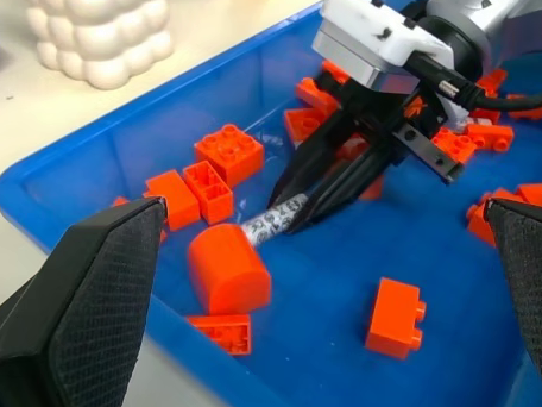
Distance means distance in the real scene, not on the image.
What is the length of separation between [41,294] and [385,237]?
8.52 inches

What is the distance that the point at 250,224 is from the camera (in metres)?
0.25

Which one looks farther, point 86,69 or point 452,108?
point 86,69

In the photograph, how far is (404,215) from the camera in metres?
0.27

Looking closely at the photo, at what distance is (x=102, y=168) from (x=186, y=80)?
69 millimetres

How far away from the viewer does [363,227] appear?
264mm

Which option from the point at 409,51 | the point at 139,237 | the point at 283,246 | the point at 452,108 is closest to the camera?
the point at 139,237

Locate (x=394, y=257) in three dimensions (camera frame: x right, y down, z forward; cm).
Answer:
(6.6, 2.9, 25.0)

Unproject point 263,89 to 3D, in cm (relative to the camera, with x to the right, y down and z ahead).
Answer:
(-0.5, -7.8, 31.8)

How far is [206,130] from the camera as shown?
28.7 cm

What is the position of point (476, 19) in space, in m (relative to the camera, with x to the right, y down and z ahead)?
(0.104, -0.093, 0.227)

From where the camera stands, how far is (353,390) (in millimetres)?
204

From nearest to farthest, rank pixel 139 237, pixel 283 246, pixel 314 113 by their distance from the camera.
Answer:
pixel 139 237, pixel 283 246, pixel 314 113

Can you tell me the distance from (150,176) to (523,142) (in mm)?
253

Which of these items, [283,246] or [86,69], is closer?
[283,246]

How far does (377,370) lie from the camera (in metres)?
0.21

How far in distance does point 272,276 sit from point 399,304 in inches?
2.56

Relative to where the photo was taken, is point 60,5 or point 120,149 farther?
point 60,5

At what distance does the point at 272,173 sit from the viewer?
0.30 metres

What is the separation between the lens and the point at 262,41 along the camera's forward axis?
29.8cm

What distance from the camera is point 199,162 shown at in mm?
289

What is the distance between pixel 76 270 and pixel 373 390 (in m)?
0.17

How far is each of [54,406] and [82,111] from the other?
12.72 inches
